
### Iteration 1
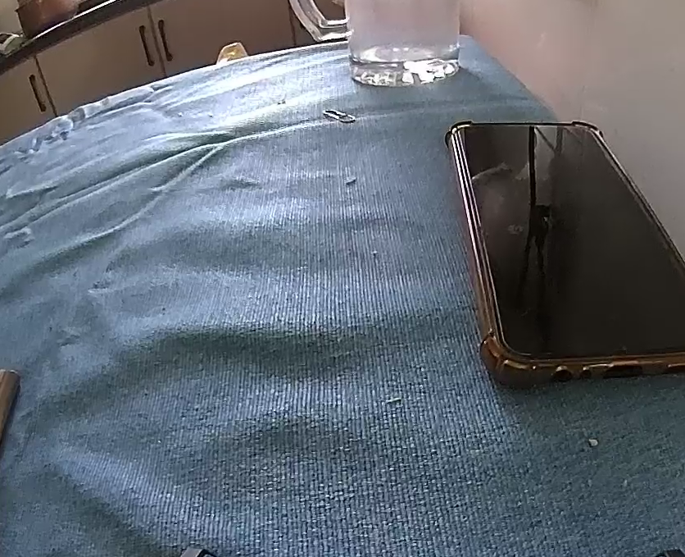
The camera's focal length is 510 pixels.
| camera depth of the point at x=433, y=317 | 6.2in. |
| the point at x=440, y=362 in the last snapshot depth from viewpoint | 5.7in. |

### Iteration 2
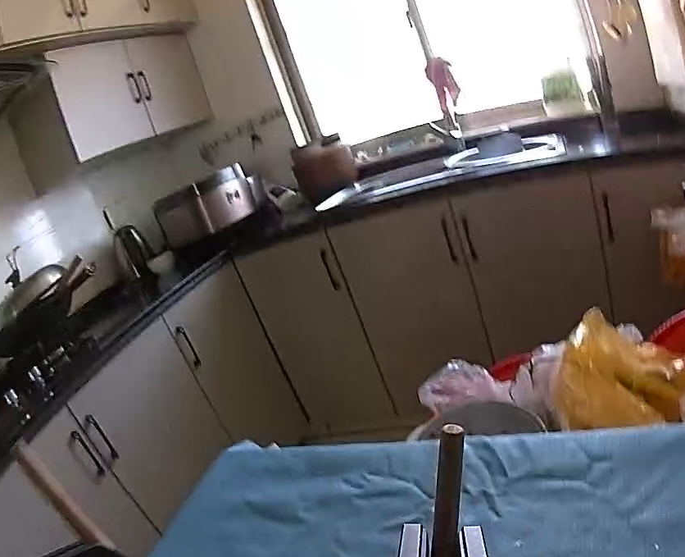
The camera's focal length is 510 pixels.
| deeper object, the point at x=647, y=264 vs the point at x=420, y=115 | The point at x=420, y=115. |

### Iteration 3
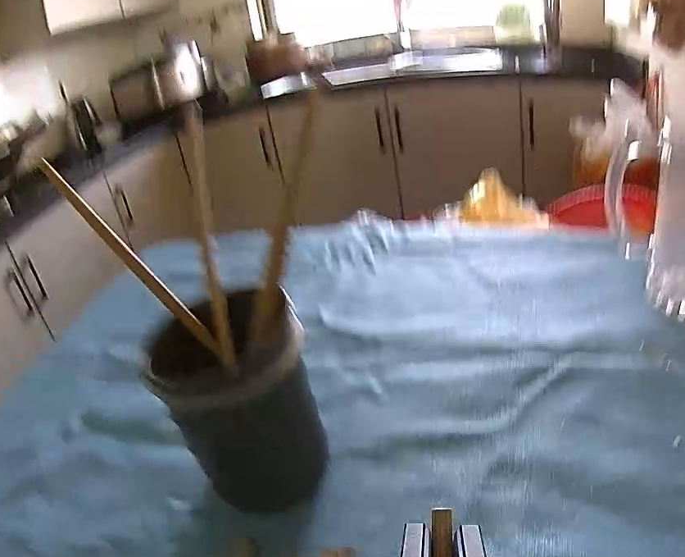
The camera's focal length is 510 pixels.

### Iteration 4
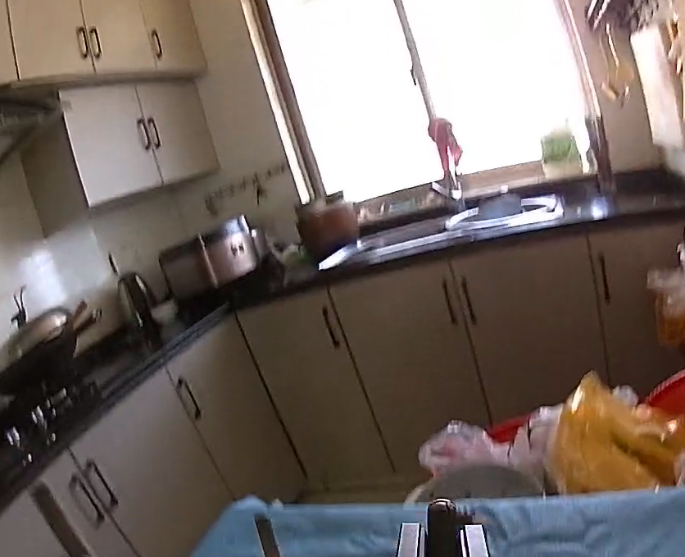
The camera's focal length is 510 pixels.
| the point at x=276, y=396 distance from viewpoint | 66.3in. |
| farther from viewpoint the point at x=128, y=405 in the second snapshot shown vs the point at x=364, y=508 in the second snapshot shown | The point at x=128, y=405 in the second snapshot shown. |
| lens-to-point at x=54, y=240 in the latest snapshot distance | 64.9in. |
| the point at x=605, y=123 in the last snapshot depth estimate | 57.7in. |
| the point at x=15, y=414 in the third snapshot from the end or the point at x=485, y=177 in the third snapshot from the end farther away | The point at x=485, y=177 in the third snapshot from the end. |
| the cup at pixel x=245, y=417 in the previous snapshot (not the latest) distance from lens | 8.9in. |
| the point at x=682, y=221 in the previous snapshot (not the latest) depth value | 12.5in. |
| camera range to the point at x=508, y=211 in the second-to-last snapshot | 31.6in. |
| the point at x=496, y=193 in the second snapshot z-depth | 48.5in. |
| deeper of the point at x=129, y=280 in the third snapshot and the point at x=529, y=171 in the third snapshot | The point at x=529, y=171 in the third snapshot. |
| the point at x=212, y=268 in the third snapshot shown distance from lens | 10.7in. |
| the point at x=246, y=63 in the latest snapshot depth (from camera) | 77.2in. |
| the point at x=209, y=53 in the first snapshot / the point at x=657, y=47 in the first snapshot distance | 48.3in. |
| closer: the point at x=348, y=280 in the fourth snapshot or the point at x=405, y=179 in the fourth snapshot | The point at x=348, y=280 in the fourth snapshot. |
